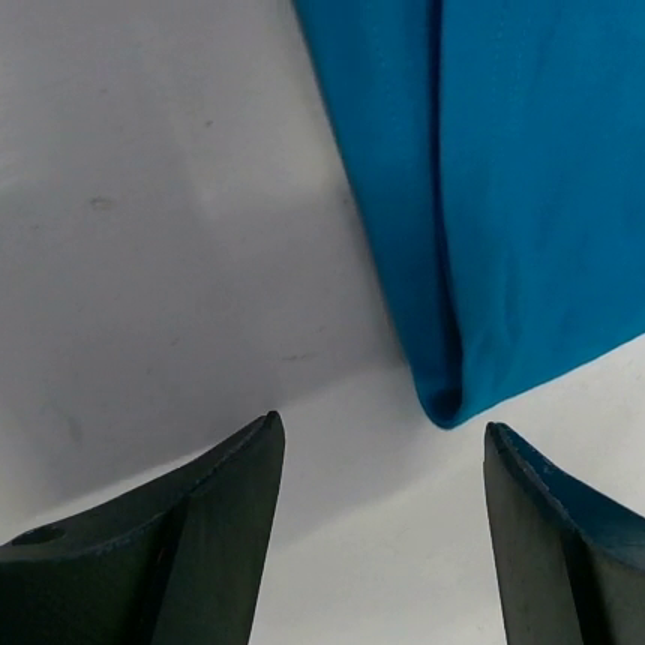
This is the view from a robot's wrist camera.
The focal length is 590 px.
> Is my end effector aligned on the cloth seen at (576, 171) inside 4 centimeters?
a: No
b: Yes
a: No
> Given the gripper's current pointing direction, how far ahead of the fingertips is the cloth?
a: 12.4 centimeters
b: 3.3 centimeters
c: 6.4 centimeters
c: 6.4 centimeters
